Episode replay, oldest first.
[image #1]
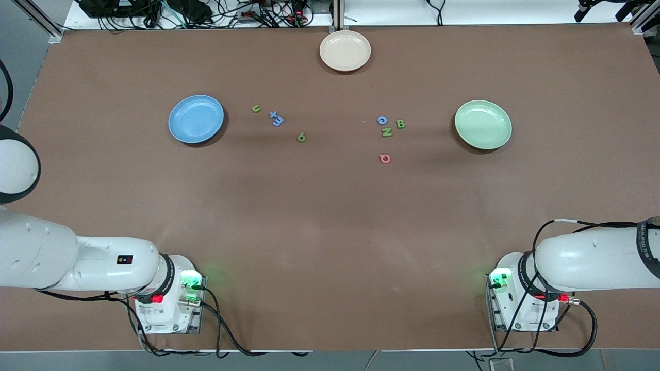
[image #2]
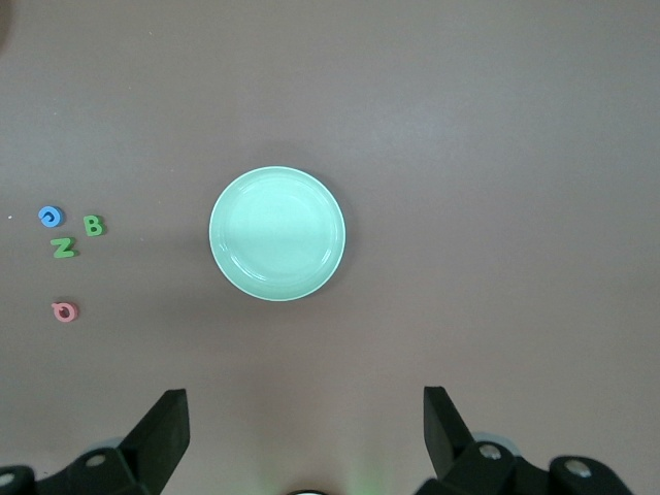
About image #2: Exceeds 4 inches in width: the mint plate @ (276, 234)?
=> Yes
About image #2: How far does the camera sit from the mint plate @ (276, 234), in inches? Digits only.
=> 23.7
